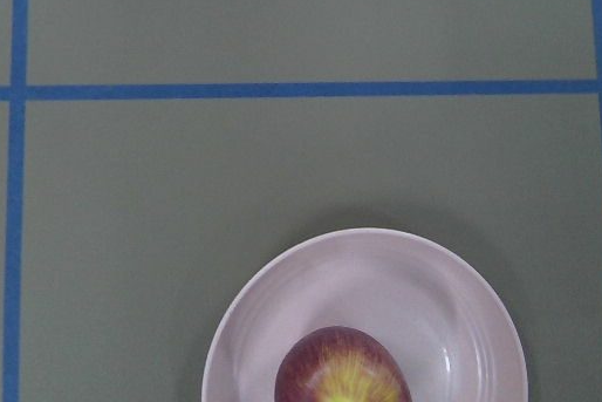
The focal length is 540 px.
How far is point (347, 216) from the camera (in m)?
0.37
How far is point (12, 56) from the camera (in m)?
0.36
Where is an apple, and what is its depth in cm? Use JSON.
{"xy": [337, 363], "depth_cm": 29.4}
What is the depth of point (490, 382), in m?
0.35
